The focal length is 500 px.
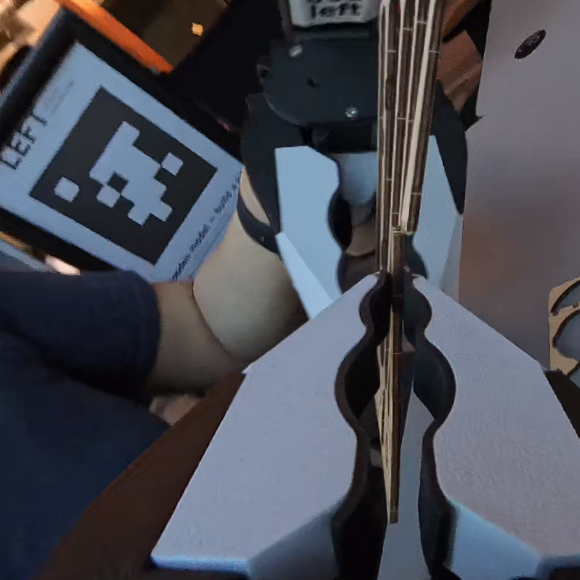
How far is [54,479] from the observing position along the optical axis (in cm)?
32.1

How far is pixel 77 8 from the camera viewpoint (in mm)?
5595

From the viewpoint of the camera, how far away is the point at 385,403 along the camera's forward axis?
165 millimetres

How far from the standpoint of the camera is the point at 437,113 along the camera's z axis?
22.0 centimetres

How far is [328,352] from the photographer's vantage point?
3.96 inches

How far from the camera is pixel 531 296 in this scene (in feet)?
0.90

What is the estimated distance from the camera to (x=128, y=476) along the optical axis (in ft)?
0.27

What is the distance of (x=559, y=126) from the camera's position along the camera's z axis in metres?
0.34

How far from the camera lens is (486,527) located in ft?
0.20
